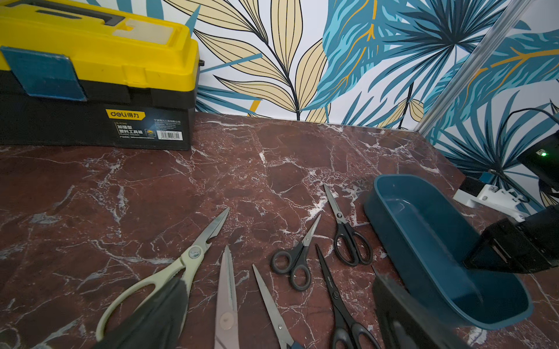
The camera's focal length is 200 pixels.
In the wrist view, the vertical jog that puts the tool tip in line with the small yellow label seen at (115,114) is 0.9 inches up.
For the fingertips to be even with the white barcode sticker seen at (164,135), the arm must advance 11.7 inches.
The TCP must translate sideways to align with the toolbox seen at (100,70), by 9.7 inches to the left.
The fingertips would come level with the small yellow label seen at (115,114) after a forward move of 10.5 inches.
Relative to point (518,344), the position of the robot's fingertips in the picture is higher.
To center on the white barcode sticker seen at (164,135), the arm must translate left.
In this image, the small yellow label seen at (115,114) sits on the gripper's left.
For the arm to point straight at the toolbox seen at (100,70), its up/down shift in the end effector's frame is 3.3 inches up.
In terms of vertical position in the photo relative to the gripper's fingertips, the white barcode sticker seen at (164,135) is further up.
